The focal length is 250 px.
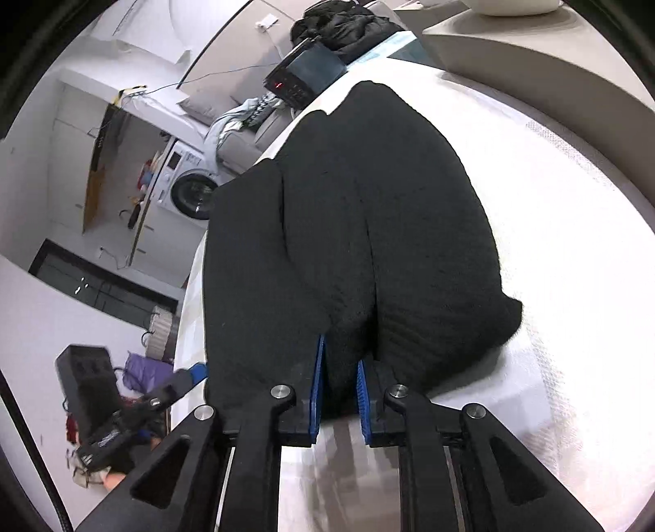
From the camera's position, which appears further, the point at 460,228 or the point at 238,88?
the point at 238,88

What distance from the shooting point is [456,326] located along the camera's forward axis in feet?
0.290

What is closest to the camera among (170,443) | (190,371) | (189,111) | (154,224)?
(170,443)

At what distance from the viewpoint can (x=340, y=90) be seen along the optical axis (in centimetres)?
38.0

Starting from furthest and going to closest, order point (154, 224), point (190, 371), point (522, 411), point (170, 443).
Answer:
point (154, 224)
point (190, 371)
point (522, 411)
point (170, 443)

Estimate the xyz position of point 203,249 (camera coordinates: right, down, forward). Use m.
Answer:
(-0.376, -0.091, 0.634)

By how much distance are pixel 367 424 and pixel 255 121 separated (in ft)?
6.251

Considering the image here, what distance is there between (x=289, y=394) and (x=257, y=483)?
35 millimetres

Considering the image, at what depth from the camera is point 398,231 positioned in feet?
0.433

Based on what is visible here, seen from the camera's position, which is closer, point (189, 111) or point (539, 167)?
point (539, 167)

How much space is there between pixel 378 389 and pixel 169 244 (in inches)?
118.52

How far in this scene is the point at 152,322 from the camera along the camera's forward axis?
143.1 centimetres

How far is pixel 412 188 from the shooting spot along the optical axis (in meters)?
0.136

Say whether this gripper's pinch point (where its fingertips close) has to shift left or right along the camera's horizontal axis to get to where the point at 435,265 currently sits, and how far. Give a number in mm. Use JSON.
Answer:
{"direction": "right", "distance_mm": 42}

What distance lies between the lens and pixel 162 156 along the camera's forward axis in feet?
5.080

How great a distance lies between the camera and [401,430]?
0.204 feet

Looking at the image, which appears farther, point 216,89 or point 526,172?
point 216,89

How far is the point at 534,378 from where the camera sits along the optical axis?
0.076 metres

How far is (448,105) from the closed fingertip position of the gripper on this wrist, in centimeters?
22.3

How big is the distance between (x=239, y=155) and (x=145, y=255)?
202.1cm

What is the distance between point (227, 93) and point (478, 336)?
243.2 centimetres

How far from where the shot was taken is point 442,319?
0.093 metres

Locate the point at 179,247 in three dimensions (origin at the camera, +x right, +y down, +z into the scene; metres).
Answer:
(-1.788, -0.384, 2.429)

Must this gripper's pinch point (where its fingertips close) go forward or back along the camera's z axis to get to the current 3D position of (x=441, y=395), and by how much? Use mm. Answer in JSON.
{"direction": "back", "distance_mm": 27}

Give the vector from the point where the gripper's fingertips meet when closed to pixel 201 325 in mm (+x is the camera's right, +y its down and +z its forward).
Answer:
(-245, 44, 271)

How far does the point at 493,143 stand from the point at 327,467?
9.40 inches

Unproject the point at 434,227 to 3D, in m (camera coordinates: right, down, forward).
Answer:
(0.046, -0.025, 0.111)
